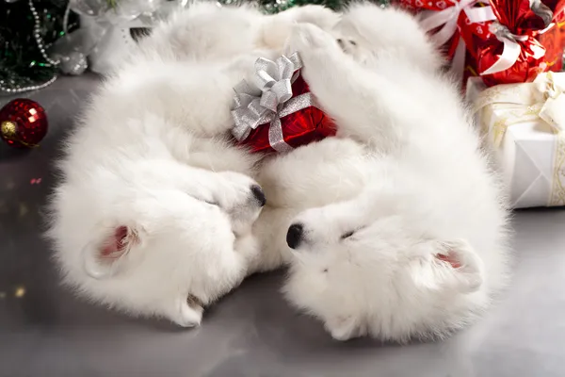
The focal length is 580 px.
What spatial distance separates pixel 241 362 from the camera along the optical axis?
1.78m

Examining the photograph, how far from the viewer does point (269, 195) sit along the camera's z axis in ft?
7.23

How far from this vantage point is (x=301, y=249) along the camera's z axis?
1.76 metres

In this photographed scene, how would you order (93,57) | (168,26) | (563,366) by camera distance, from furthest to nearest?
(93,57)
(168,26)
(563,366)

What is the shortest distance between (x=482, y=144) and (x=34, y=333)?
176 centimetres

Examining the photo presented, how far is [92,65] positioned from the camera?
3.33 meters

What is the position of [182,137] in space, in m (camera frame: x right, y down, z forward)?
(-0.37, -0.19, 2.14)

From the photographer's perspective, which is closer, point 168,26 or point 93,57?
point 168,26

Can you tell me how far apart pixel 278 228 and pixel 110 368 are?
2.41ft

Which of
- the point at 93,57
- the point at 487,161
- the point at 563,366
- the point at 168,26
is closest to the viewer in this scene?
the point at 563,366

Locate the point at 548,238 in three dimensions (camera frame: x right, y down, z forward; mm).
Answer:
(995, 189, 2174)

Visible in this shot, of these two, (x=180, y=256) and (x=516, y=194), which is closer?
(x=180, y=256)

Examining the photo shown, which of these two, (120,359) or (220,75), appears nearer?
(120,359)

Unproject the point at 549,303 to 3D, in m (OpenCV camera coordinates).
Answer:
(0.88, 0.38, 1.92)

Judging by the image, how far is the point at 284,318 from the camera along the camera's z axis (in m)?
1.94

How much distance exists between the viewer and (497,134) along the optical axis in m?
2.28

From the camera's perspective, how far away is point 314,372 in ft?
5.61

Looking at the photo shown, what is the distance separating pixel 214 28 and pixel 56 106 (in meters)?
1.06

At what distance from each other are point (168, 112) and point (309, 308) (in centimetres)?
90

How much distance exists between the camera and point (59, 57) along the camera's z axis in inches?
126

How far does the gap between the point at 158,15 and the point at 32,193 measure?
48.3 inches

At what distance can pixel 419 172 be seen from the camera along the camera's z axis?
1.88 m

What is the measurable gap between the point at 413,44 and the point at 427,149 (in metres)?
0.68
